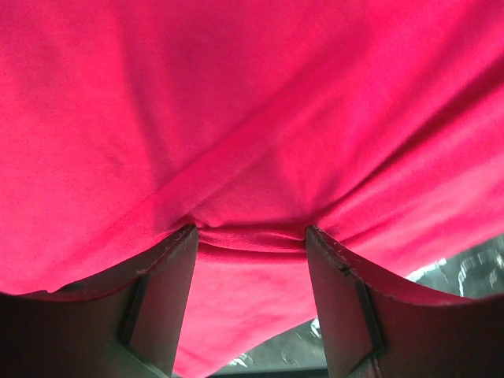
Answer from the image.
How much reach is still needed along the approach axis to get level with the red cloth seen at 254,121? Around 14 millimeters forward.
